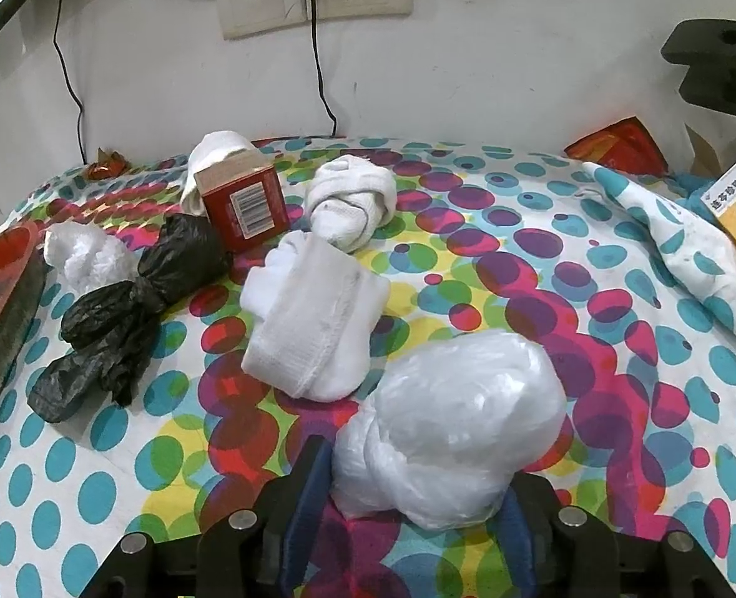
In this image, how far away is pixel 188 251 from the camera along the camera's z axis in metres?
0.173

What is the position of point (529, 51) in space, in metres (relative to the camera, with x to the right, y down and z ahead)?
(0.117, -0.198, 0.235)

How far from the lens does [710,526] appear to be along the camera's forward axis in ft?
0.247

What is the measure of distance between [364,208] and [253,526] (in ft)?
0.519

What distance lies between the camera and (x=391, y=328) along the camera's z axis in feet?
0.530

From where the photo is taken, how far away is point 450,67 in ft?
0.865

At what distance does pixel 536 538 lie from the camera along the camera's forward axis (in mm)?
62

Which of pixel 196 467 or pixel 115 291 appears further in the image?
pixel 115 291

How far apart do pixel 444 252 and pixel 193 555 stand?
0.173 meters

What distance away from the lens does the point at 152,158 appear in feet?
1.286

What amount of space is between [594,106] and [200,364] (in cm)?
32.9

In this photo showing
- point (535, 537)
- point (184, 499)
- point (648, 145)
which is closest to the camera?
point (535, 537)

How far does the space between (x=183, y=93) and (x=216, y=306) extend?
286 mm

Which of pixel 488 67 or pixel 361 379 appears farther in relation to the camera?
pixel 488 67

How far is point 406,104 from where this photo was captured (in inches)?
11.67

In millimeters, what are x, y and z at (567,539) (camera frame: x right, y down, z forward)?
(40, 48, 59)

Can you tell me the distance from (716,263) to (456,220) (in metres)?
0.151

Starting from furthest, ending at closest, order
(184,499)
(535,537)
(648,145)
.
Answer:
(648,145), (184,499), (535,537)

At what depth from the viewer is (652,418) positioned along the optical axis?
0.371 feet

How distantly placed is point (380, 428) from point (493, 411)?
30mm

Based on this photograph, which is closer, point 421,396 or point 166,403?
point 421,396

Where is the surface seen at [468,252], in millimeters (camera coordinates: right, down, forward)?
(51, -25, 193)

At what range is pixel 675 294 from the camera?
6.26 inches
